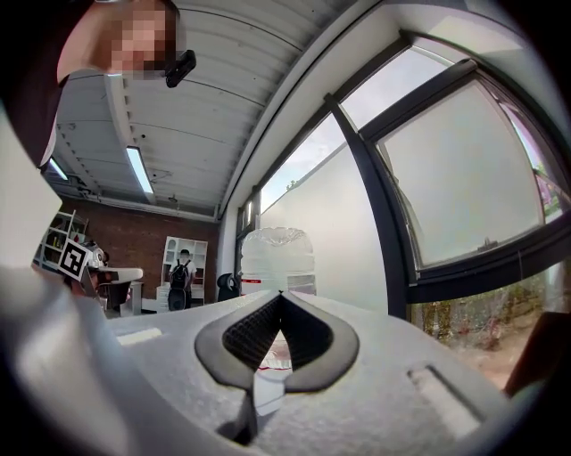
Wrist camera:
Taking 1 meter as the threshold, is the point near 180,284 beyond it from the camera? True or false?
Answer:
true
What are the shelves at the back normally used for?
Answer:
Storing or displaying things
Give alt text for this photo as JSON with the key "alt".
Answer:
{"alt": "Fisheye view past a gripper in a room with large windows, a brick wall and shelves"}
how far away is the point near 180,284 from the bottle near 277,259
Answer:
The straight-line distance between the bottle near 277,259 and the point near 180,284 is 2.61 meters.
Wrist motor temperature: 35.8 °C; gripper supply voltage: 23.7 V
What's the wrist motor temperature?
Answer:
The wrist motor temperature is 35.8 °C.
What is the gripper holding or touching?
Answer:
It doesn't appear to be holding anything, though a clear plastic container is just beyond it.
